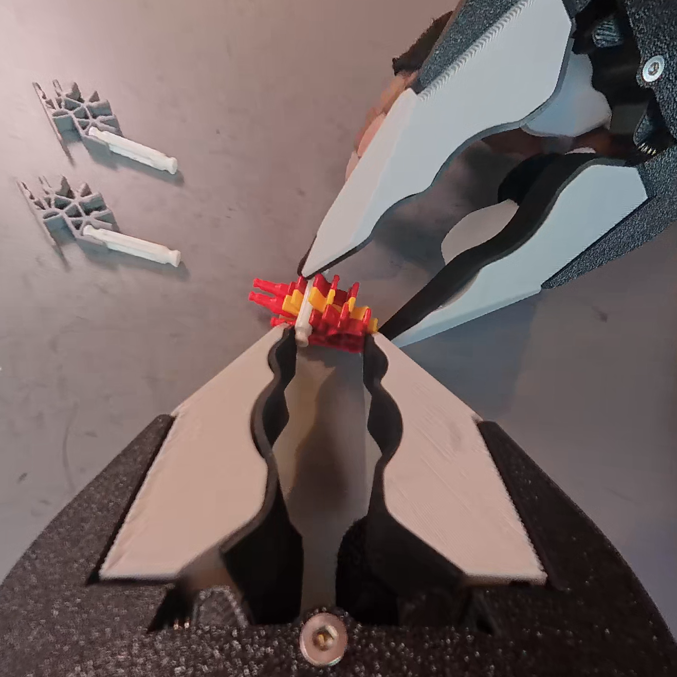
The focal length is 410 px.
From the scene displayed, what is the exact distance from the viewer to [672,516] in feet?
0.57

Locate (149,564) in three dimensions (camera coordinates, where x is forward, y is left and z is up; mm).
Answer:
(61, 30, -36)

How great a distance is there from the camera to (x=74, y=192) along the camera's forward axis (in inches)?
6.18

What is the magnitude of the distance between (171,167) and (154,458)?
0.13 meters

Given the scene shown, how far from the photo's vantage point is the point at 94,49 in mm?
191

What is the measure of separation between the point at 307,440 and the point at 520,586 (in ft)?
0.32

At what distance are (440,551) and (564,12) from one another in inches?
5.47

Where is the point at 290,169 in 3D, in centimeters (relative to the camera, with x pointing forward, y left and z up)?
(19.4, 2.2, 7.4)

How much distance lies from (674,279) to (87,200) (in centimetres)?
28.1

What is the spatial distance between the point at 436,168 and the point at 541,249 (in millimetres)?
47

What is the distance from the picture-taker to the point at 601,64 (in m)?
0.14

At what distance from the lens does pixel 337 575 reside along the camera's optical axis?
0.13m

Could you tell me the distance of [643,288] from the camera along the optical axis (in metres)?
0.22

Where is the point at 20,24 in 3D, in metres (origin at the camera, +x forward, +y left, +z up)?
(0.187, 0.135, 0.130)

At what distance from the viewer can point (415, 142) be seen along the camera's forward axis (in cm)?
12.9

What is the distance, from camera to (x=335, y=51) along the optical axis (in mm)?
229

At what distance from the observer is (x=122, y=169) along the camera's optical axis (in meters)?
0.17
